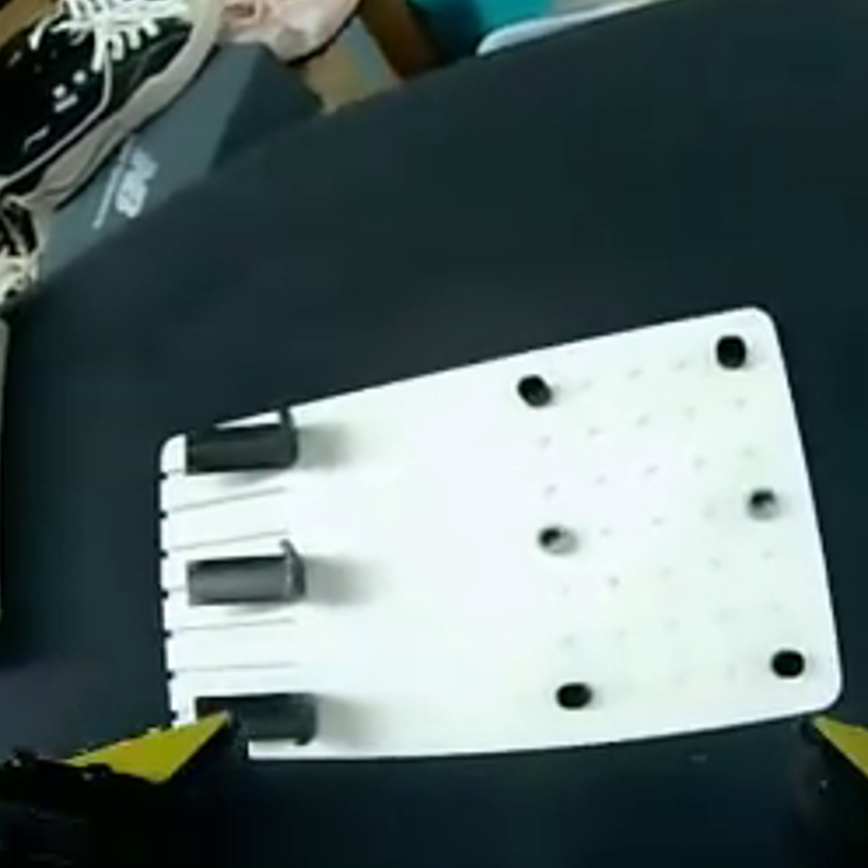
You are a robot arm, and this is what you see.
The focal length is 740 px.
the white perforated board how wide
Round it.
6 in

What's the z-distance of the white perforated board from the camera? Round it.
11 in

